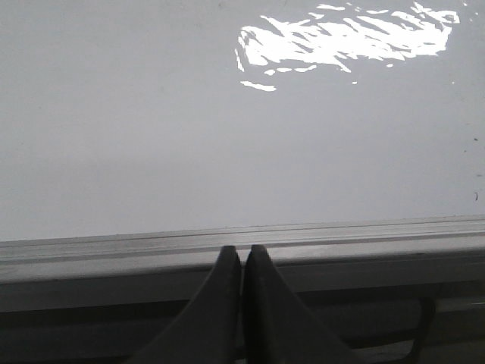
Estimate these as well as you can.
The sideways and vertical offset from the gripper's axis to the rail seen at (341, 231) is 0.051m to the right and 0.025m down.
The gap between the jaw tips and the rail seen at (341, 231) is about 0.089m.
